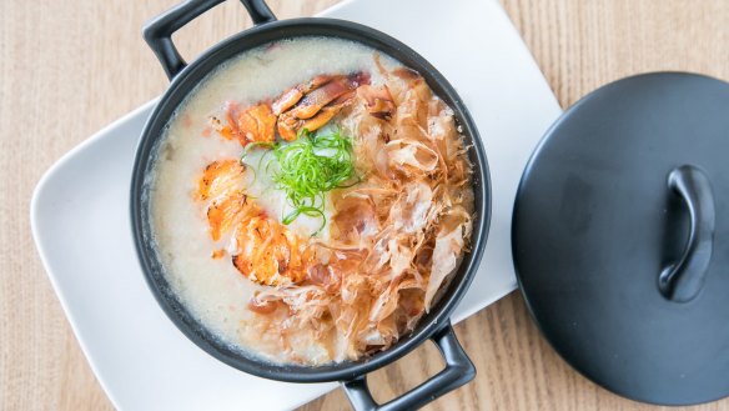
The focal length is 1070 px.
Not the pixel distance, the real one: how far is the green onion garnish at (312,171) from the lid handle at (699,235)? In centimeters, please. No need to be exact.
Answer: 18 cm
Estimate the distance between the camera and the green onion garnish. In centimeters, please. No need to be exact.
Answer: 46 cm
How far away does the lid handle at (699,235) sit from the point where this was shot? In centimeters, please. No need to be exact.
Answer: 50 cm
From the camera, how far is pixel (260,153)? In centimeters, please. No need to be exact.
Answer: 48 cm
